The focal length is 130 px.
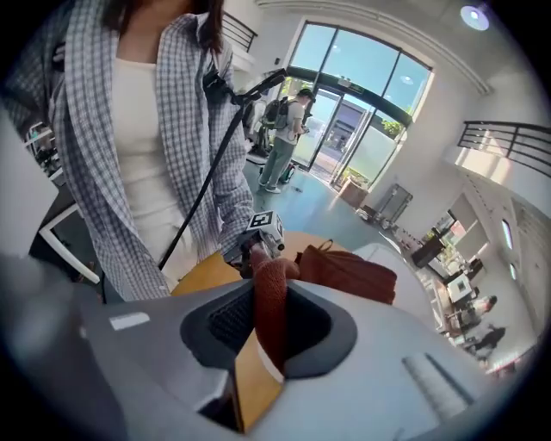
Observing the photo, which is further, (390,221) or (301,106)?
(390,221)

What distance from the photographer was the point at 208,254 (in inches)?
16.03

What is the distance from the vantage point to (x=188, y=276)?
0.358 m

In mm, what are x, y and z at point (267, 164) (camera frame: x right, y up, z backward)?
(-102, 851, -1996)

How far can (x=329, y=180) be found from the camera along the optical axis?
354.0 centimetres

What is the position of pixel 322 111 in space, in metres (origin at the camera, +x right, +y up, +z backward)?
(1.218, 2.637, -2.606)

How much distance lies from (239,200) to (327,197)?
2851mm

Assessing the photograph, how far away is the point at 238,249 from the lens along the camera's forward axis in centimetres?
27.8

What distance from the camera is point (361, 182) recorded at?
3.014m

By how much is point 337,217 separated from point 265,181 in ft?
5.045

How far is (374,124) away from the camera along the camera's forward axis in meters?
2.239

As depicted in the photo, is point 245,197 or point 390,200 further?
point 390,200

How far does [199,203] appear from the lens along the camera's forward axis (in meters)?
0.245

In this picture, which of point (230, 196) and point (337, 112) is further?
point (337, 112)

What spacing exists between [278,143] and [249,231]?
70.46 inches

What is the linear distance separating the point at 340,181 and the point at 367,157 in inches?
37.87

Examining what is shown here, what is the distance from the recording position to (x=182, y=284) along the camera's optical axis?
33.1 cm

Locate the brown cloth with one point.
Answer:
(344, 272)
